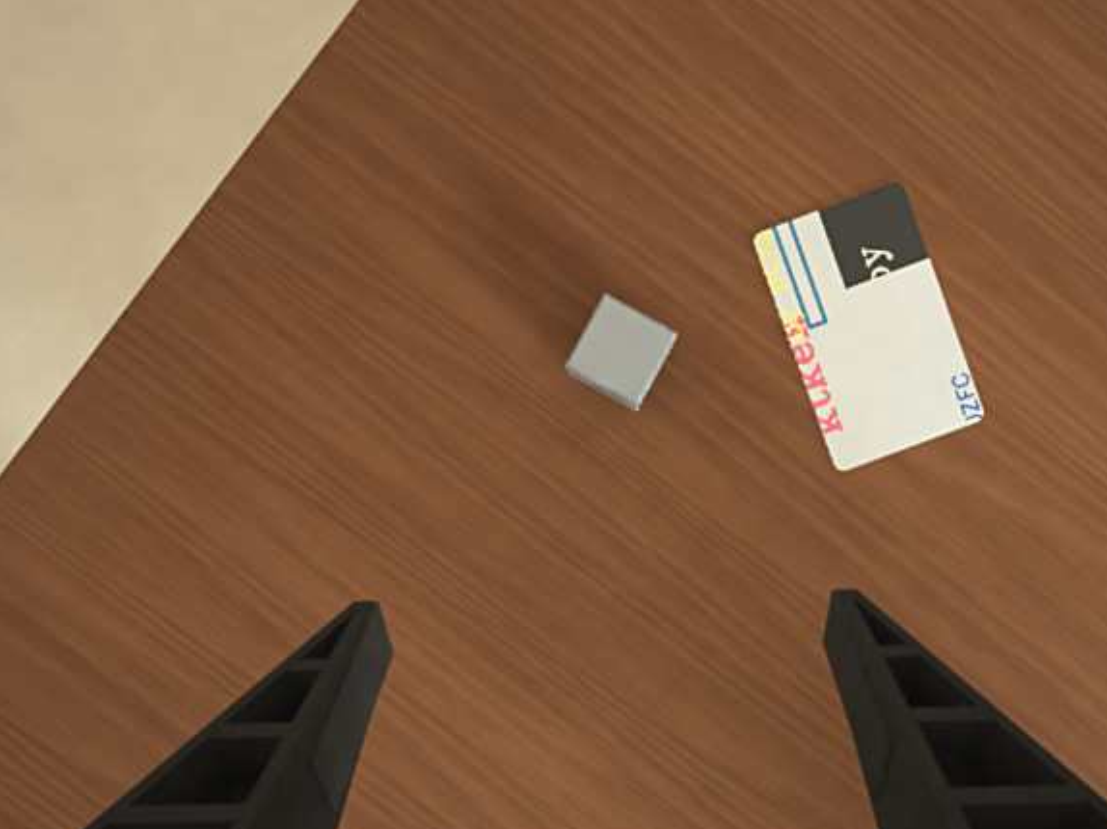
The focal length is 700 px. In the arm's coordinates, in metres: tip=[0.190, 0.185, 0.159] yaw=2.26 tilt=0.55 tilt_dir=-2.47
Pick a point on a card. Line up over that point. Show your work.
Card: at (868, 326)
Going straight down, the gripper lands at: (615, 545)
Gap right in the picture ≈ 0.088 m
Gap up in the picture ≈ 0.072 m
Picture right, in the arm's axes = (cos(yaw), sin(yaw)) = (cos(2.26), sin(2.26)) = (-0.636, 0.772)
Picture up, in the arm's axes = (-sin(yaw), cos(yaw)) = (-0.772, -0.636)
Move = gap right * picture right + gap up * picture up = 0.088 * (-0.636, 0.772) + 0.072 * (-0.772, -0.636) = (-0.112, 0.022) m
Target = tip + move = (0.190, 0.185) + (-0.112, 0.022) = (0.078, 0.207) m
Length of the move = sqrt((-0.112)^2 + 0.022^2) = 0.114 m
Already lined up (within 0.02 m)? 0.114 >= 0.02, so no
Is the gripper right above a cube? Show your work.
Cube: at (620, 351)
Going straight down, the gripper lands at: (615, 545)
Gap right in the picture ≈ 0.003 m
Gap up in the picture ≈ 0.062 m
Picture right, in the arm's axes = (cos(yaw), sin(yaw)) = (cos(2.26), sin(2.26)) = (-0.636, 0.772)
Picture up, in the arm's axes = (-sin(yaw), cos(yaw)) = (-0.772, -0.636)
Move = gap right * picture right + gap up * picture up = 0.003 * (-0.636, 0.772) + 0.062 * (-0.772, -0.636) = (-0.050, -0.037) m
Target = tip + move = (0.190, 0.185) + (-0.050, -0.037) = (0.140, 0.148) m
Length of the move = sqrt((-0.050)^2 + (-0.037)^2) = 0.062 m
Lined up (within 0.02 m)? 0.062 >= 0.02, so no
